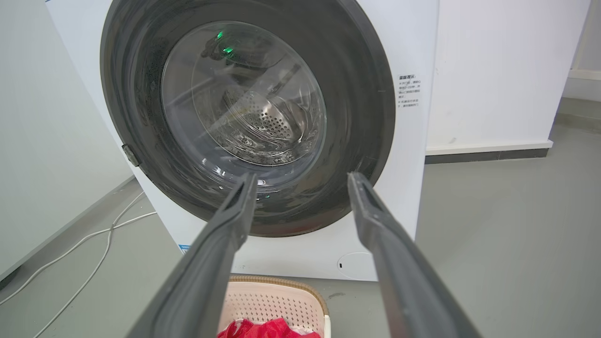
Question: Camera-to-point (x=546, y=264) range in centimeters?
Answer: 55.3 cm

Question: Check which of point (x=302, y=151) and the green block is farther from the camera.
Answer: no green block in this image

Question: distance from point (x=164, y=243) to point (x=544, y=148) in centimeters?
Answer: 156.9 cm

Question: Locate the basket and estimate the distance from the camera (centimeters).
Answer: (x=275, y=301), 52.7 cm

